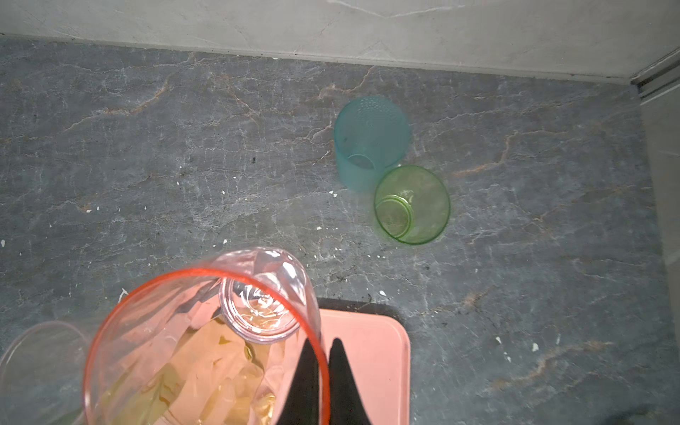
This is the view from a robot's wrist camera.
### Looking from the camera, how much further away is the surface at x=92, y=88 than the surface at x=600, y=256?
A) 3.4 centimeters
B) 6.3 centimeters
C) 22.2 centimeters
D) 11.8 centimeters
B)

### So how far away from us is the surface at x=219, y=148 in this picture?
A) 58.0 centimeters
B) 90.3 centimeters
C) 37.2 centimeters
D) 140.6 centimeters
C)

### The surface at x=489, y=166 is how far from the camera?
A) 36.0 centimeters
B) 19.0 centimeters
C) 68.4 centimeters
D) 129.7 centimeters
A)

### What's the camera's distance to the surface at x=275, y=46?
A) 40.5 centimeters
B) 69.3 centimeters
A)

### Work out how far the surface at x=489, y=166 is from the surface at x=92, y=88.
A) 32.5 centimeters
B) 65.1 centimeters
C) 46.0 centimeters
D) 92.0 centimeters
B)

